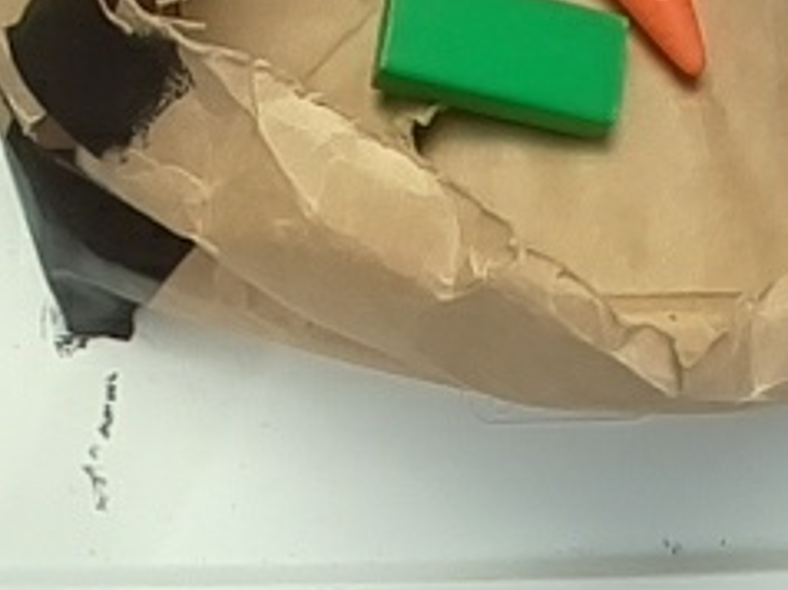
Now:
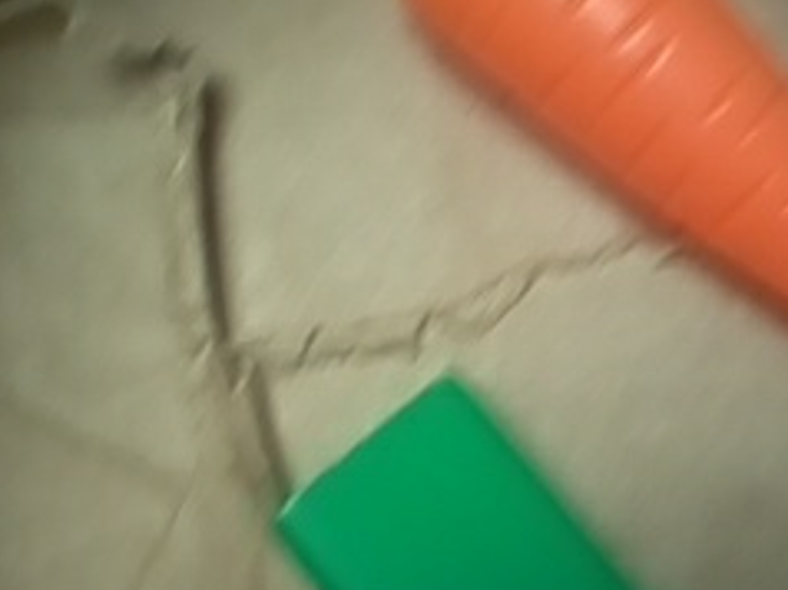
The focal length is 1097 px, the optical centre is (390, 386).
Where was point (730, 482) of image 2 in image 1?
[643, 77]
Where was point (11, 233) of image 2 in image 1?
out of view
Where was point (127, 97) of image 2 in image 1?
out of view
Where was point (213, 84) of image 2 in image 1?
out of view
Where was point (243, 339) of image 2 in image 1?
out of view
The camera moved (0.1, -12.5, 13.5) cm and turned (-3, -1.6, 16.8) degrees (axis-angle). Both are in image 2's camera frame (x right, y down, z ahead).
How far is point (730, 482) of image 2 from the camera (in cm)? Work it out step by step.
Same point in image 1: (643, 77)
Lens distortion: small
Without the rotation = (643, 77) rotated by (3, 1.6, -16.8) degrees = (569, -54)
Shift in y = -54 - 482 = -536 px
Pixels from centre = -54 - 386 = -440 px
Depth = (focal length × move down - pixels from centre × move ahead) / shift = (1097 × (-12.5) - (-440) × 13.5) / (-536) = (-13712.5 - (-5940)) / (-536) = -7772.5 / (-536) = 14.5 cm
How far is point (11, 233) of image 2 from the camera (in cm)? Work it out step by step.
Same point in image 1: out of view, so can't triangulate
Depth ≈ 15.2 cm
